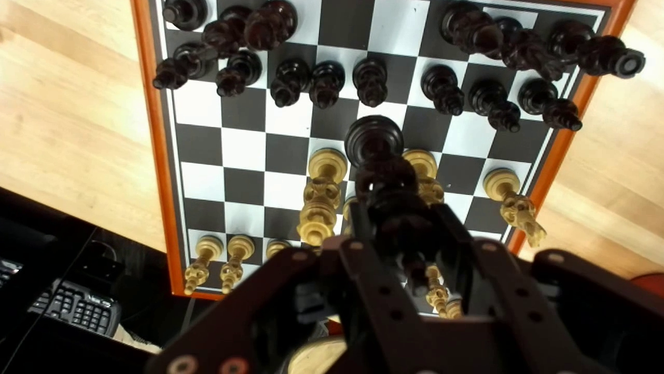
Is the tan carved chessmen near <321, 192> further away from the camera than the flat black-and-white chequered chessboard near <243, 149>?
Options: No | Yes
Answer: No
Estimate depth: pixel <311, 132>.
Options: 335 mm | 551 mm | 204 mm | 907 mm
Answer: 335 mm
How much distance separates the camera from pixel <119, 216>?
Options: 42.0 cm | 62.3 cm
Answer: 42.0 cm
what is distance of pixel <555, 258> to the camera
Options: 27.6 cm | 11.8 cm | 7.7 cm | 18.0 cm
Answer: 11.8 cm
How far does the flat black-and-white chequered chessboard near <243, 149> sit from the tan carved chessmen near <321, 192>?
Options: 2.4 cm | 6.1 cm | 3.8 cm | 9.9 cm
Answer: 9.9 cm
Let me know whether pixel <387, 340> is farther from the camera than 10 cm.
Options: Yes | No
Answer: No
